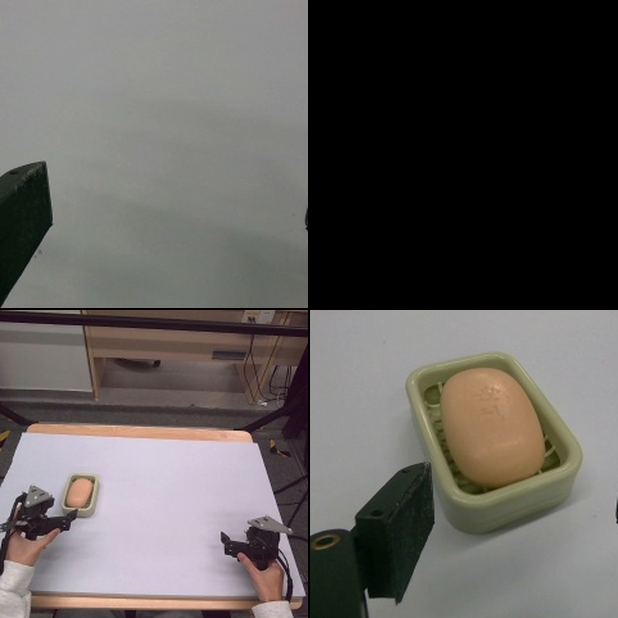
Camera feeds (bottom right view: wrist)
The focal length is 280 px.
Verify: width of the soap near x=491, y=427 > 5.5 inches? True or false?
false
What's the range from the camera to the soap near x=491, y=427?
The distance from the camera to the soap near x=491, y=427 is 6.1 inches.
